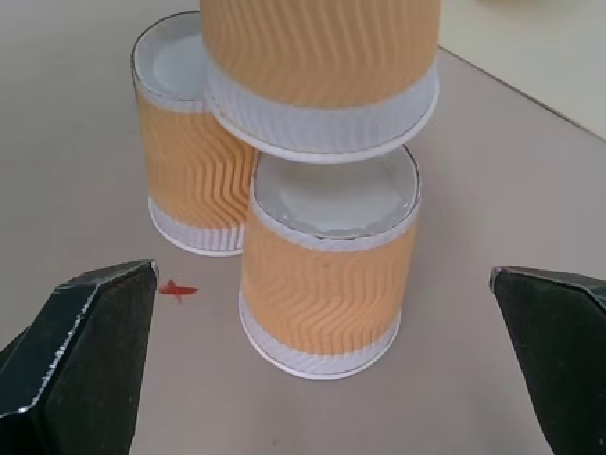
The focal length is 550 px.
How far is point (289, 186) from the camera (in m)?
0.174
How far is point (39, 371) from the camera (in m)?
0.061
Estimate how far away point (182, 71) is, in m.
0.208
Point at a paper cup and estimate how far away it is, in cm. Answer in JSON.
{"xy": [198, 165], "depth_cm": 21.4}
